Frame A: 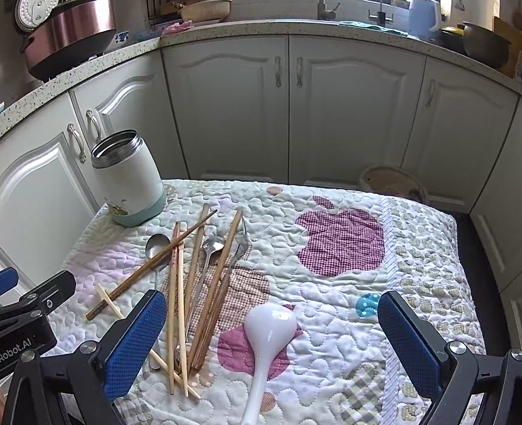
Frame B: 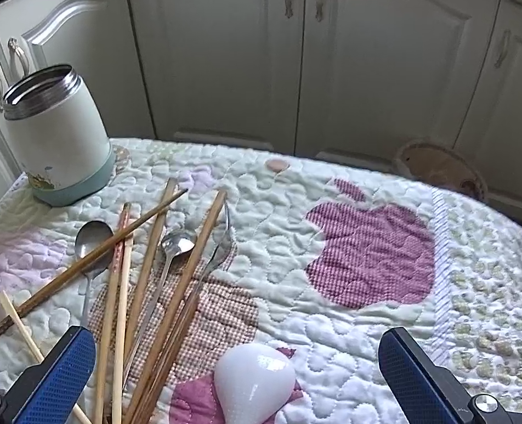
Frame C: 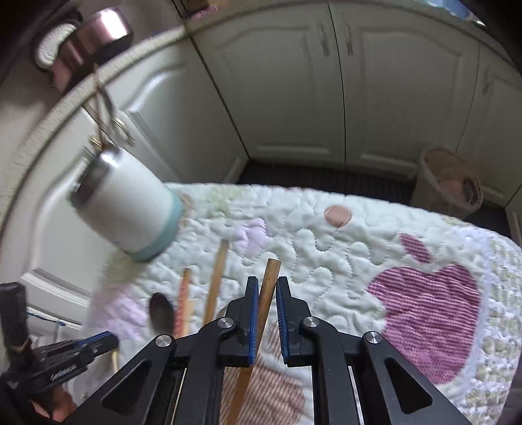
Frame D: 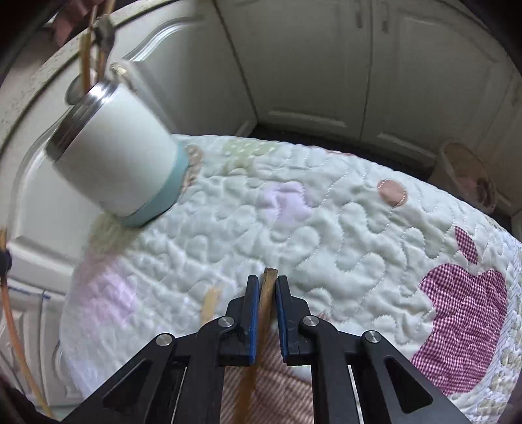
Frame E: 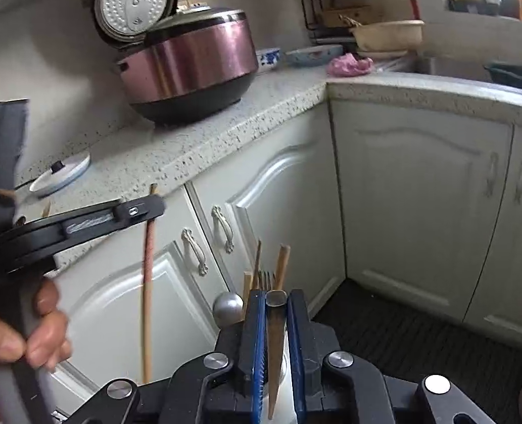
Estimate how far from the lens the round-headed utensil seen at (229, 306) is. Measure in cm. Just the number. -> 34.5
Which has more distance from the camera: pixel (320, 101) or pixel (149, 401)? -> pixel (320, 101)
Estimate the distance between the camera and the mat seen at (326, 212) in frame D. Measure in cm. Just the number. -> 13.5
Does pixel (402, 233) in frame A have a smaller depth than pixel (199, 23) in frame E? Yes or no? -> yes
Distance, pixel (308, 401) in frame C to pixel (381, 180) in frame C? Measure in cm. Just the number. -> 87.0
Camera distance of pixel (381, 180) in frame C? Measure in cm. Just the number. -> 74.4
